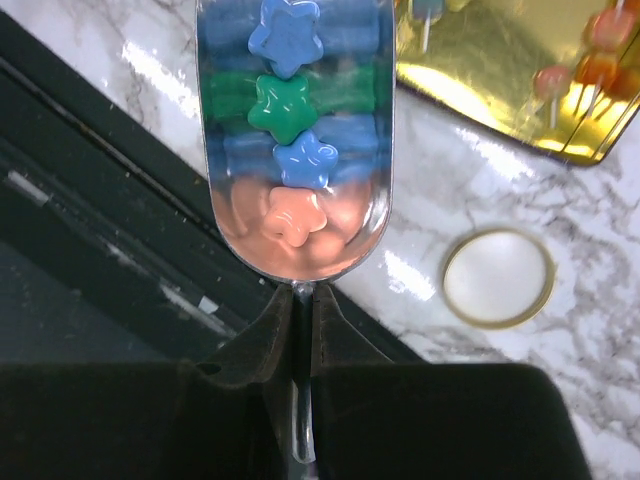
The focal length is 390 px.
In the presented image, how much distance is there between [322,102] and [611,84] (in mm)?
245

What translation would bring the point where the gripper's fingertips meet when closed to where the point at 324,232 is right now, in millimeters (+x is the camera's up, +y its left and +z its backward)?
(23, -7, 25)

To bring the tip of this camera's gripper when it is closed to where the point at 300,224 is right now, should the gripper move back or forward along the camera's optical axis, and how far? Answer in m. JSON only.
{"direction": "back", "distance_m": 0.030}

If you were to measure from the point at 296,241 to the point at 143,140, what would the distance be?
0.777 feet

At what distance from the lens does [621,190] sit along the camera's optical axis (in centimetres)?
28.7

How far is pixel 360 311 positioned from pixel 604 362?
21.6 cm

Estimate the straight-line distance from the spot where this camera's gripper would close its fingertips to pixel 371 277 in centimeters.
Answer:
18.2

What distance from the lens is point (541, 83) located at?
10.31 inches

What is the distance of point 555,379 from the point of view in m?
0.344

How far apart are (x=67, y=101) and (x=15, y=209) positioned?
10.4 cm

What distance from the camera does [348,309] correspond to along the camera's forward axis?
0.338 meters

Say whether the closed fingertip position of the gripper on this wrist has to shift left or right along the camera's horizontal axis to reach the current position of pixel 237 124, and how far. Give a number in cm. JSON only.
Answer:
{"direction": "left", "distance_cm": 1.9}

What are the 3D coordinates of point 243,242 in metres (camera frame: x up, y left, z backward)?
(0.000, 0.025, -0.127)

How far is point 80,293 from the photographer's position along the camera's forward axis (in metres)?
0.346

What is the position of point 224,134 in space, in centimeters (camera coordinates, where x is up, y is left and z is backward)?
(3.2, 2.9, -11.6)

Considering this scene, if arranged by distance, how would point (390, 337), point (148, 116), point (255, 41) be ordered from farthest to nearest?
point (390, 337) > point (148, 116) > point (255, 41)

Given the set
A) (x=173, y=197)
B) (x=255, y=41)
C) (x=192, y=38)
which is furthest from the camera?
(x=173, y=197)

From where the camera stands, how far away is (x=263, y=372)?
6.9cm

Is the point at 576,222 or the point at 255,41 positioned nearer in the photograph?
the point at 255,41

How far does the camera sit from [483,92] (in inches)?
10.54

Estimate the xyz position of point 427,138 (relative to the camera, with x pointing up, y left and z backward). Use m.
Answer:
(0.075, -0.076, -0.285)

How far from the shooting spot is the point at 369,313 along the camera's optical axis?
33.6 cm

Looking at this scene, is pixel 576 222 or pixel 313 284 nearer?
pixel 313 284

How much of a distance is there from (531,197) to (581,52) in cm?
9.9

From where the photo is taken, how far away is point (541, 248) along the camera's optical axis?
0.305m

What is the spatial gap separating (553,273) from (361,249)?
0.817 feet

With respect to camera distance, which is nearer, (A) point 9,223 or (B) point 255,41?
(B) point 255,41
